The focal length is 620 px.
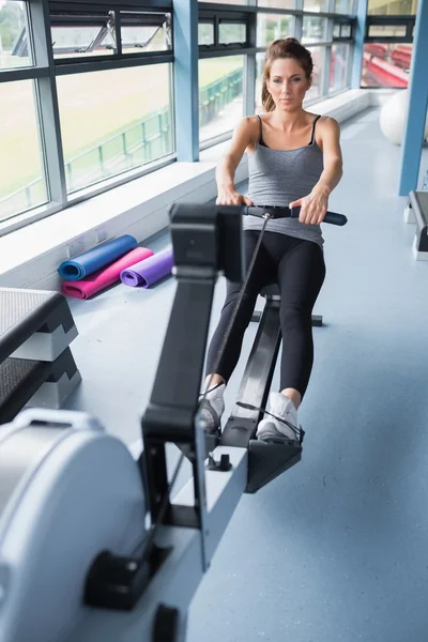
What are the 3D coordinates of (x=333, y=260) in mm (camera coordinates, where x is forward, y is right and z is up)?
(4070, 783, 397)

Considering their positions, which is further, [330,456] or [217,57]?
[217,57]

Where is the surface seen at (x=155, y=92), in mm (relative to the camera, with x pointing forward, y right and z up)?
(5836, -549, 2150)

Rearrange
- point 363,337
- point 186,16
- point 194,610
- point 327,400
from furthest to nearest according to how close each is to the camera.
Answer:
point 186,16, point 363,337, point 327,400, point 194,610

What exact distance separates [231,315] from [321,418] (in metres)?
0.58

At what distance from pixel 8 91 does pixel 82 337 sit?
1795mm

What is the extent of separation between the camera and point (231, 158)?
87.7 inches

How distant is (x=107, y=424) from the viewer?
233 centimetres

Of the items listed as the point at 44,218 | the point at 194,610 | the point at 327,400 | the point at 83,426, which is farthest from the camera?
the point at 44,218

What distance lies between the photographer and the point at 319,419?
2.36 meters

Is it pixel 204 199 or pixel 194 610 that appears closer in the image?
pixel 194 610

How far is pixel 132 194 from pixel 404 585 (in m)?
3.66

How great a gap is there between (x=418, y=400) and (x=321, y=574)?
105 cm

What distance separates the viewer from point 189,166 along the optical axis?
5.61 metres

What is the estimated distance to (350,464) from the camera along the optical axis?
210cm

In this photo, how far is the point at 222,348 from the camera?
2014 millimetres

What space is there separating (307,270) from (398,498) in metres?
0.80

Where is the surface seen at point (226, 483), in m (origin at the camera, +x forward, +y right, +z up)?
(1.39, 0.03, -0.36)

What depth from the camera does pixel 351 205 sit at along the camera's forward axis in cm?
523

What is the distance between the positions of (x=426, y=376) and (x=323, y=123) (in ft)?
3.79

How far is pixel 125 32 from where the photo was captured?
4711 millimetres

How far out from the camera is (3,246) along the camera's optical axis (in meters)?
3.55

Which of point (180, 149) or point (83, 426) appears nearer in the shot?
point (83, 426)
